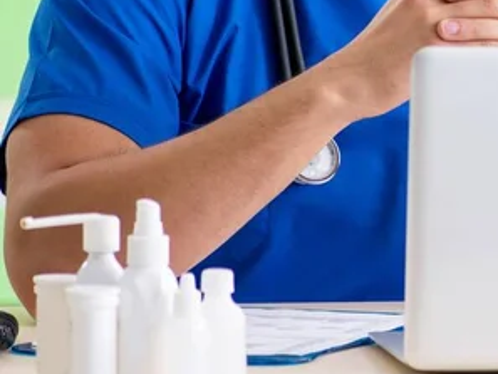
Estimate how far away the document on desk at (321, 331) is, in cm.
231.6
